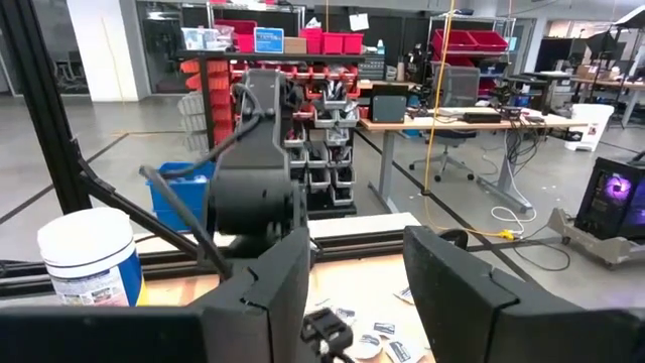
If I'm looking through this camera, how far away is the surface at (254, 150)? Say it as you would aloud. One foot.
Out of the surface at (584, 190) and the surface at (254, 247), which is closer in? The surface at (254, 247).
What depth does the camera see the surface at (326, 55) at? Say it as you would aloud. Seven feet.
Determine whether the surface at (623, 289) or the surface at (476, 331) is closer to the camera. The surface at (476, 331).
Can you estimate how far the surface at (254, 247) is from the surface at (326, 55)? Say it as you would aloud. Seven feet.
